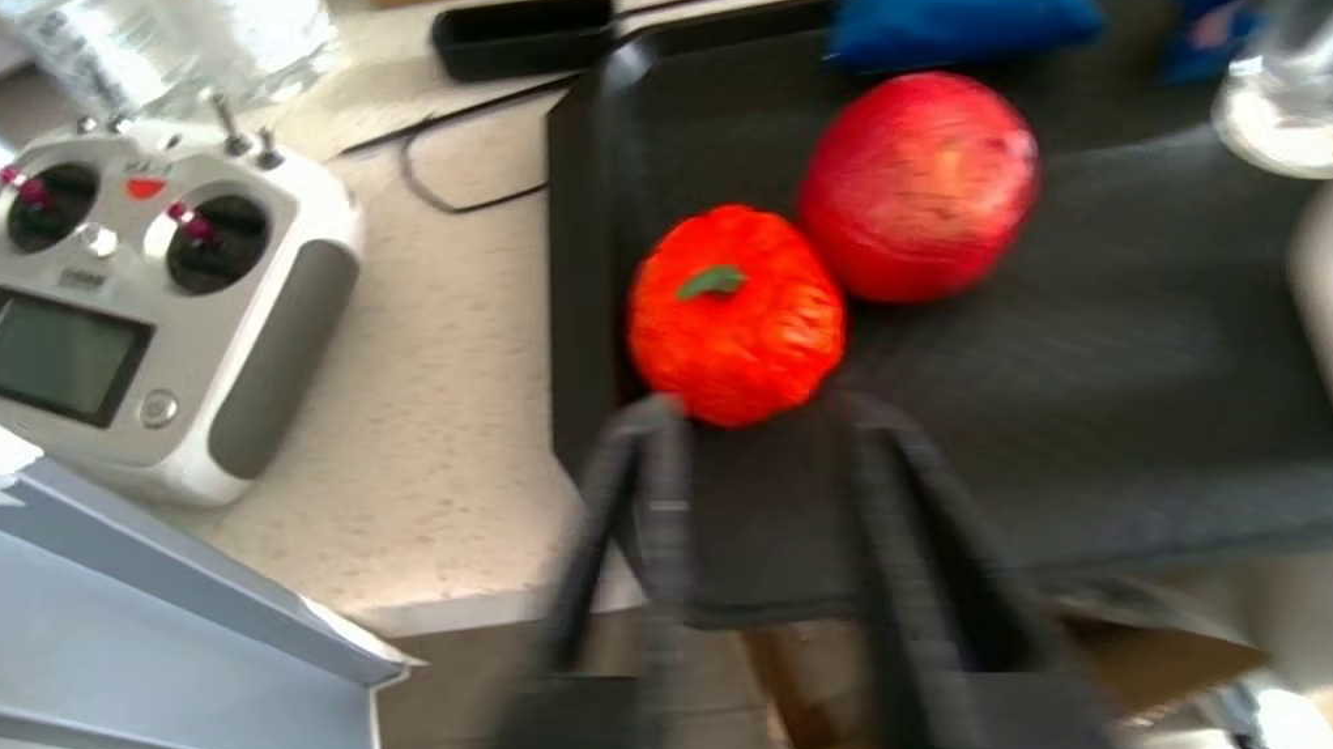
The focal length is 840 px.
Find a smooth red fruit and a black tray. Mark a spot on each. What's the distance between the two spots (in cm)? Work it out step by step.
Smooth red fruit: pixel (920, 184), depth ~ 30.5 cm
Black tray: pixel (1087, 404), depth ~ 32.7 cm
Difference in the image plane ~ 10.6 cm
Depth difference = 32.7 - 30.5 = 2.2 cm
Distance = sqrt(difference in the image plane**2 + depth difference**2) = sqrt(10.6**2 + 2.2**2) = 10.8 cm
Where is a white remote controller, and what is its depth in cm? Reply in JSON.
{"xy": [123, 299], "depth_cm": 35.8}
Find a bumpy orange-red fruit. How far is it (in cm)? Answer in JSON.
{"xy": [737, 315], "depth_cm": 29.9}
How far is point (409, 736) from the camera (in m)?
1.17
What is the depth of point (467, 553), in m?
0.35
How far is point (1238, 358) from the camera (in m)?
0.33
